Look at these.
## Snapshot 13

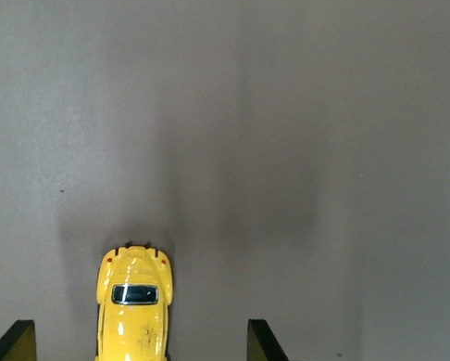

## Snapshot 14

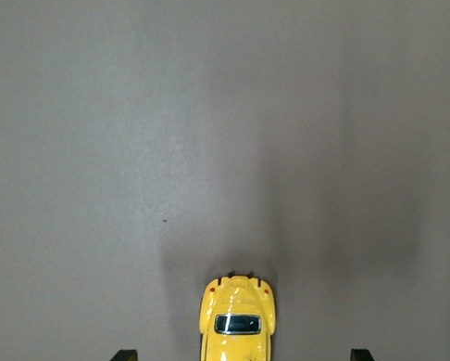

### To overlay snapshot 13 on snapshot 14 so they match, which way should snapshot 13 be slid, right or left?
right

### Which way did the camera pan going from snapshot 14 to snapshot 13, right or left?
right

